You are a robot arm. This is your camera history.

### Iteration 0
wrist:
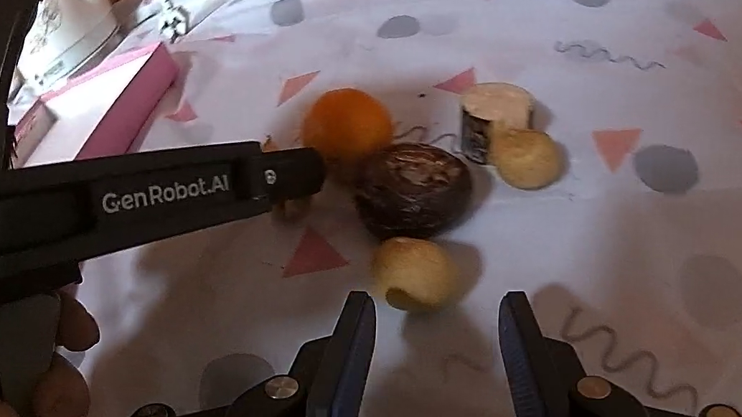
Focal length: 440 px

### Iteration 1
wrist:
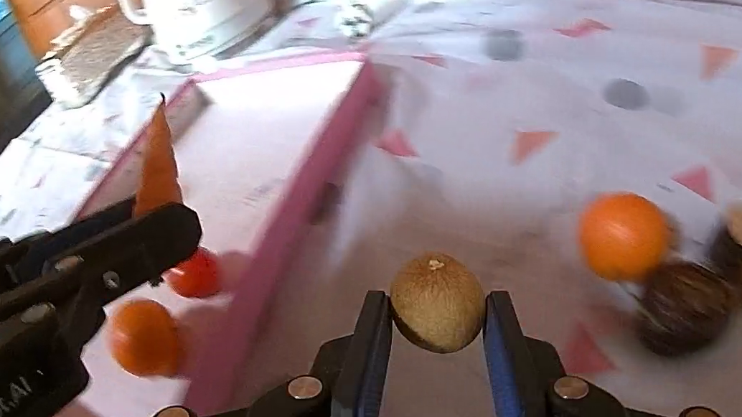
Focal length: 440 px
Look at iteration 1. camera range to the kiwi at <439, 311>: 0.109 meters
